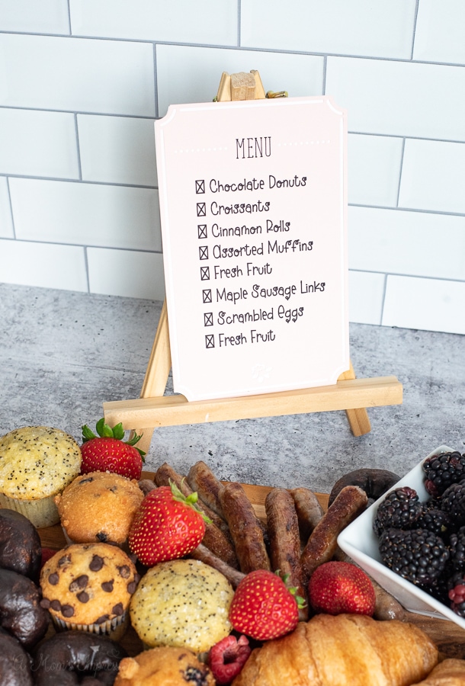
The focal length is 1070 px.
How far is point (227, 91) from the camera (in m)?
0.745
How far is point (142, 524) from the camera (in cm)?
55.9
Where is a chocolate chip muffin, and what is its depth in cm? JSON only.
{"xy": [89, 588], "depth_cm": 53.4}
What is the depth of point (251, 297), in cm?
77.8
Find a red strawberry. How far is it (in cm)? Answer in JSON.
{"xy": [166, 526], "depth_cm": 55.1}
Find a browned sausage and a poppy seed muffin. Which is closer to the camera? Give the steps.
Browned sausage: at (286, 540), depth ≈ 58.7 cm
Poppy seed muffin: at (181, 606), depth ≈ 52.5 cm
Compare the depths: 52.5 < 58.7
Answer: poppy seed muffin
